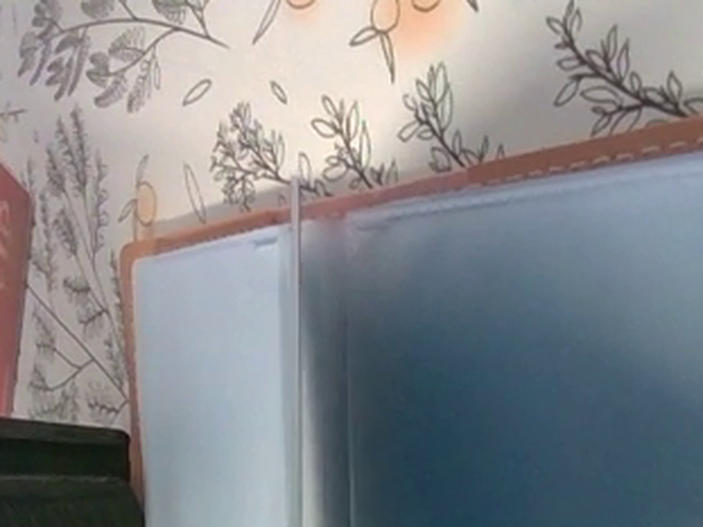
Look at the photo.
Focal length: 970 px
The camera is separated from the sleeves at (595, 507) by 10 cm.
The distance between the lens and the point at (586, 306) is 10 cm.
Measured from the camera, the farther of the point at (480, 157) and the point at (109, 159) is the point at (109, 159).
